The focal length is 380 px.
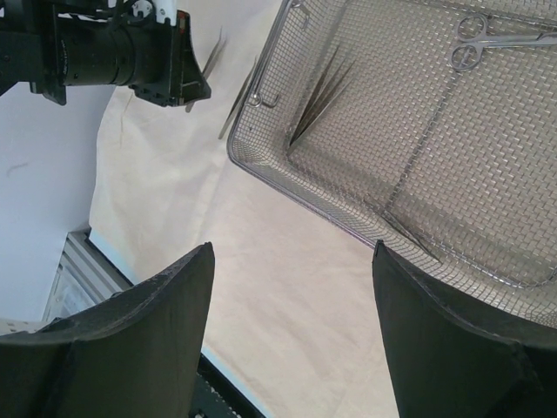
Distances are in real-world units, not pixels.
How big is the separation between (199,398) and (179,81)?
1.353 feet

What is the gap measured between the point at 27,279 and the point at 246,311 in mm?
532

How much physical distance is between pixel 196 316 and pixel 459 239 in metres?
0.285

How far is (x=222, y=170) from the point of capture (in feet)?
1.700

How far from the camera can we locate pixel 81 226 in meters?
0.780

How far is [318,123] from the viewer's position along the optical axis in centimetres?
43.0

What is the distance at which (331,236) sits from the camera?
41.2 cm

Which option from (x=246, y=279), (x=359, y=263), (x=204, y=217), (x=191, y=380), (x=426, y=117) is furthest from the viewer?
(x=204, y=217)

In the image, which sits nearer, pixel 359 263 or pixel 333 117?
pixel 359 263

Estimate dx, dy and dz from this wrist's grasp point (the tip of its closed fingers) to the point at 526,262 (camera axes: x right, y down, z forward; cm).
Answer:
(20.1, 2.8, 15.2)

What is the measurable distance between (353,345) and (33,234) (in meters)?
0.642

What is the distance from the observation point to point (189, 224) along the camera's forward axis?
0.549 meters

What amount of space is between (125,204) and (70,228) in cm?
21.0

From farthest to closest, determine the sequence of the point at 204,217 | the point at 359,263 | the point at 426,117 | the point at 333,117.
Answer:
the point at 204,217, the point at 333,117, the point at 359,263, the point at 426,117

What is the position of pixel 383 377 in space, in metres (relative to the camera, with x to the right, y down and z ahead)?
(0.104, 0.167, 0.365)

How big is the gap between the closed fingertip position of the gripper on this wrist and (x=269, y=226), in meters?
0.316

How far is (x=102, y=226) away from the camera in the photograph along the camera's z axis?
69.4 centimetres

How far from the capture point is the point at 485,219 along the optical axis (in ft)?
1.055

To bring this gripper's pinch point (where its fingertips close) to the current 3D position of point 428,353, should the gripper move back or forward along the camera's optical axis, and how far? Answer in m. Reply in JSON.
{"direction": "back", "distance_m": 0.064}

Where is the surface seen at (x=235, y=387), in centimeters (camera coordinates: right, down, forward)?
(-5.5, 22.9, 48.4)

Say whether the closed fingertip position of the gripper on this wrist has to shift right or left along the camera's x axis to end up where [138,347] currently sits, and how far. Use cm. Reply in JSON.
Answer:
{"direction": "left", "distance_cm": 3.4}

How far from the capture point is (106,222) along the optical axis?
2.246 feet

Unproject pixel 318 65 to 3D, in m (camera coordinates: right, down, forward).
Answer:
(0.047, -0.168, 0.437)

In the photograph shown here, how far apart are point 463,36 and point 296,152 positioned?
208 millimetres

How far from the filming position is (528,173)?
304mm

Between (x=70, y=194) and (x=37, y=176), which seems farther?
(x=70, y=194)

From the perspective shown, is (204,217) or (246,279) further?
(204,217)
